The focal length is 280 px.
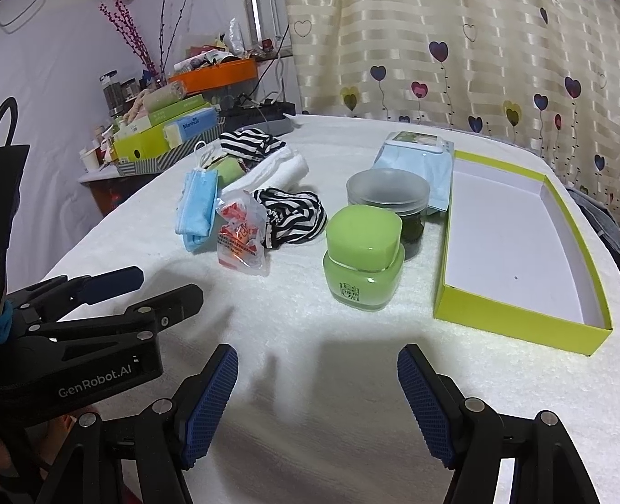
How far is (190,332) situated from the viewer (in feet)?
0.642

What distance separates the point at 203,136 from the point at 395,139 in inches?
21.39

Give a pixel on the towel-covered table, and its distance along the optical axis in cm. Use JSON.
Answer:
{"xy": [317, 405], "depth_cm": 14.5}

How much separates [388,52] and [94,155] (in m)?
1.090

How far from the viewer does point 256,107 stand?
1.800ft

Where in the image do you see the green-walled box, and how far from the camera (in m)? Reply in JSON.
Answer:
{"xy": [517, 310], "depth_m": 0.139}

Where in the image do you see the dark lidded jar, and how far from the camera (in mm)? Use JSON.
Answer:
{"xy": [390, 199], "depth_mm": 199}

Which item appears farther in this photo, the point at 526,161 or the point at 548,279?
the point at 526,161

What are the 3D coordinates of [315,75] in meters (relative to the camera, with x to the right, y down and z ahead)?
(0.012, -0.483, 0.653)

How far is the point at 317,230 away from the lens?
10.42 inches

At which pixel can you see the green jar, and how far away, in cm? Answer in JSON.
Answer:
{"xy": [363, 263], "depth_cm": 16.8}

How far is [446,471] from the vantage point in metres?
0.101

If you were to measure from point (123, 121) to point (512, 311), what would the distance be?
111.8cm

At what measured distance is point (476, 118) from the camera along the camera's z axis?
23.18 inches

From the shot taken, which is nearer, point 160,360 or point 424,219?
point 160,360

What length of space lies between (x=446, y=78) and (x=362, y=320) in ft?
2.510

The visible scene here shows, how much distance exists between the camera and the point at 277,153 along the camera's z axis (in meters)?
0.276

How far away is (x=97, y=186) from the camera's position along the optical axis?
0.917 meters

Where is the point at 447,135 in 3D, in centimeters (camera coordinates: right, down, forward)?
(28.0, -24.6, 49.2)

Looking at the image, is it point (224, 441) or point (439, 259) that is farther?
point (439, 259)

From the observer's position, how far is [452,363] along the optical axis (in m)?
0.153
